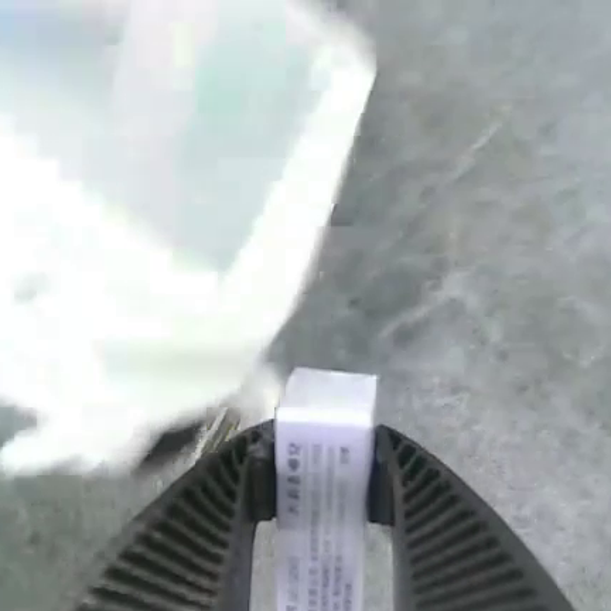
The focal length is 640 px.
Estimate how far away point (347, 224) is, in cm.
27.7
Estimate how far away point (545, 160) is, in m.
0.278
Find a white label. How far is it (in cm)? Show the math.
Position in the image: (323, 494)
Opposite edges: (277, 522), (365, 525)
Apparent size = sqrt((365 - 277)^2 + (525 - 522)^2) = 88 px
True size: about 1.7 cm
Distance = focal length * true size / apparent size = 640 * 1.7 / 88 = 12.4 cm
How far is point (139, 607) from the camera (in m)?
0.084
